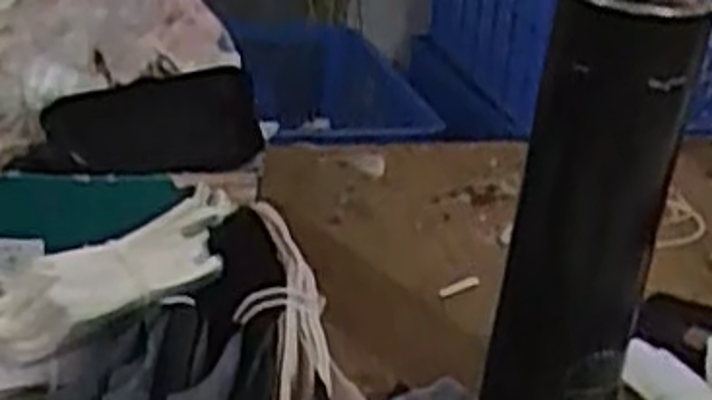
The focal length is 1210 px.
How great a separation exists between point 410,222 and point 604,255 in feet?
0.905

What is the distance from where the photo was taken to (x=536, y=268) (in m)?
0.601

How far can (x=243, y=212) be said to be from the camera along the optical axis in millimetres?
605

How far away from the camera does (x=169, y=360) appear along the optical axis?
520mm

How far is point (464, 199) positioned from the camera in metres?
0.907

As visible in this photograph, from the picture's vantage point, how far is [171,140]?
62.6 centimetres

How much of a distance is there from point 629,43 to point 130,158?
0.803 ft

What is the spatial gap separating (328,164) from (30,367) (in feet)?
1.351

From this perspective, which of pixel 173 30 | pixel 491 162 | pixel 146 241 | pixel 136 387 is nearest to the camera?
pixel 136 387

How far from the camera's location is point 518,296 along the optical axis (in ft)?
2.002

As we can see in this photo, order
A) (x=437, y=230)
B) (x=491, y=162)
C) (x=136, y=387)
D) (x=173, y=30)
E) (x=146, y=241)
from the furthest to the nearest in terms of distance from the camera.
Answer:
(x=491, y=162), (x=437, y=230), (x=173, y=30), (x=146, y=241), (x=136, y=387)

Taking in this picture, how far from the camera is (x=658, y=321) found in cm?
74.5

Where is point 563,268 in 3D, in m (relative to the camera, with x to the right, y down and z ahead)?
(0.100, 0.033, 0.597)

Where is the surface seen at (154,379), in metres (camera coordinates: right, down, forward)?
(-0.085, 0.076, 0.505)

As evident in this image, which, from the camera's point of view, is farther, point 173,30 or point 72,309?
point 173,30

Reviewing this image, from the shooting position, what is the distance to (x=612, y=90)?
548mm

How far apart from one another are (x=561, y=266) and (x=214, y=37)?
303 mm

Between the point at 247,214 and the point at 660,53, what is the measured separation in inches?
8.20

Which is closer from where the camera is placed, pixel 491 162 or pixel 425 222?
pixel 425 222

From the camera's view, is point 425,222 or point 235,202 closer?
point 235,202

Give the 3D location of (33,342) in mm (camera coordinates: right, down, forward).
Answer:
(-147, 65, 543)

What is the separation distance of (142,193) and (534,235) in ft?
0.634

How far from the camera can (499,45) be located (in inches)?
115.92
